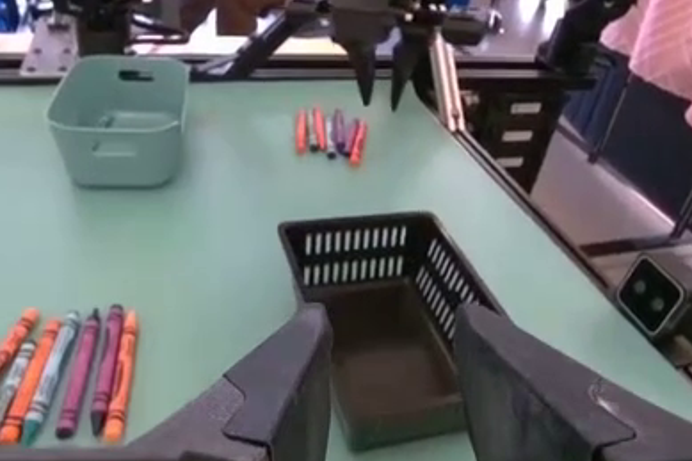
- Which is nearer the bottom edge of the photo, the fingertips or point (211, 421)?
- Point (211, 421) is nearer the bottom of the photo than the fingertips.
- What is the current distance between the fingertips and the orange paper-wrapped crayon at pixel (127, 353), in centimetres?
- 26 cm, roughly.
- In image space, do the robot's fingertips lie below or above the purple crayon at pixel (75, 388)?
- In the image, the robot's fingertips are above the purple crayon at pixel (75, 388).
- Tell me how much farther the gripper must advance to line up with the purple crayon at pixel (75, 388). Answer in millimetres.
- 161 mm along the approach axis.
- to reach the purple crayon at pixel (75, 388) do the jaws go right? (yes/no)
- no
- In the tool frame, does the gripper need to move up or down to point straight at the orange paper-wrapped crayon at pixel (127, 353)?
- Move down.
